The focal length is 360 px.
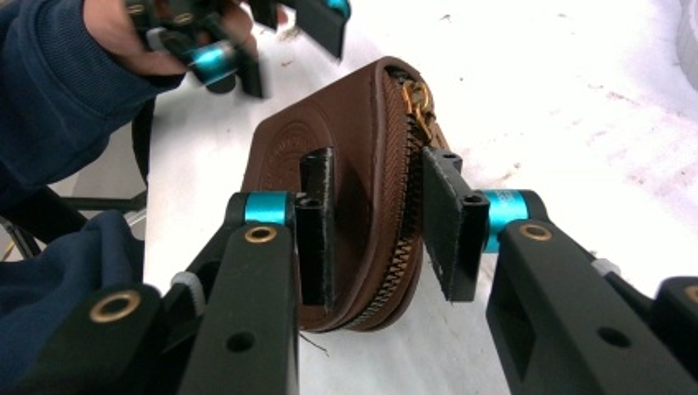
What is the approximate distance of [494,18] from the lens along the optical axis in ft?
0.748

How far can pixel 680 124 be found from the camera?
13.9 centimetres

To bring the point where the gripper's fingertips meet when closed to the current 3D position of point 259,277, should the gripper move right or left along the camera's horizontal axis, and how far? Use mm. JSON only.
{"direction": "left", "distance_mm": 24}

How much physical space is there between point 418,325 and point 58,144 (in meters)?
0.346

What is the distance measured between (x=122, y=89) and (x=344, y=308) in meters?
0.278

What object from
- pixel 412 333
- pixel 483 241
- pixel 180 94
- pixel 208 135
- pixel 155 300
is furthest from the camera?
pixel 180 94

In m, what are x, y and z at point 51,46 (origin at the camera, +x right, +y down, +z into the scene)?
(-0.217, -0.110, 0.260)

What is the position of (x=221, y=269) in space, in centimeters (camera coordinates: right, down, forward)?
(-2.3, 1.3, 6.4)

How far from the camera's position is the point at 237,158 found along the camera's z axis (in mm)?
254

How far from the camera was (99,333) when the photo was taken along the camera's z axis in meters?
0.050

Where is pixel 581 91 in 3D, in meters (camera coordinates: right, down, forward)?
(0.110, -0.050, 0.168)

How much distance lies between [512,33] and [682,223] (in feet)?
0.464

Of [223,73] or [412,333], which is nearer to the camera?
[412,333]

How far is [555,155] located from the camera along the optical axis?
15.3cm

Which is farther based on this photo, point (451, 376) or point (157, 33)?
point (157, 33)

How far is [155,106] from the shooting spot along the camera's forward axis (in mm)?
381

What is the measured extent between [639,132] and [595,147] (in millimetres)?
17

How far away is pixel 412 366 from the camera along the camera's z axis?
0.419ft

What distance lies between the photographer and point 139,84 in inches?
11.22

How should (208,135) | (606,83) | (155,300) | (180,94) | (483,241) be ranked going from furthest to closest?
(180,94), (208,135), (606,83), (483,241), (155,300)

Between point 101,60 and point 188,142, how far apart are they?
3.28 inches

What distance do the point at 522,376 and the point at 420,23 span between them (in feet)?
0.827

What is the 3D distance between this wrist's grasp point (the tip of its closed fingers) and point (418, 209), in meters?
0.015

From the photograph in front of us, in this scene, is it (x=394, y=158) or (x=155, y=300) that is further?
(x=394, y=158)

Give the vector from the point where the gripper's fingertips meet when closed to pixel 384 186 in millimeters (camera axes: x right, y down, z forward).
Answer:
(2, -10, -2)

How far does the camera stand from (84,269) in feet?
0.802

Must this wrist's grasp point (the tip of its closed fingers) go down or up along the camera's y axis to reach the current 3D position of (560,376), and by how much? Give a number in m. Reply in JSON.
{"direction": "down", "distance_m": 0.020}
